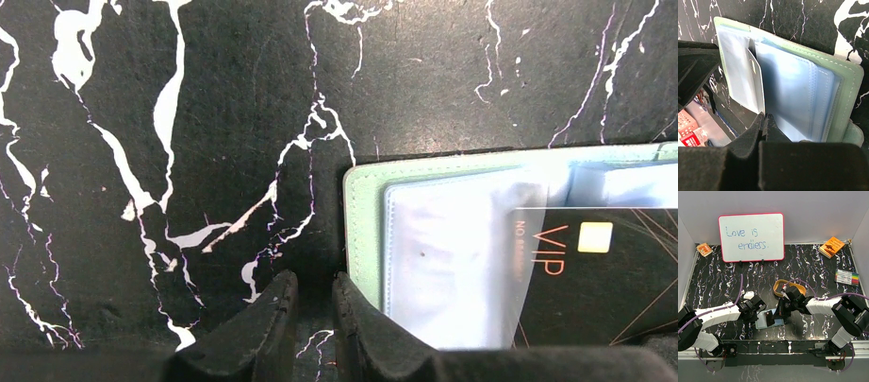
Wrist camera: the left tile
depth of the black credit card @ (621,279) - 13.1 centimeters
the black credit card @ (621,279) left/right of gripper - right
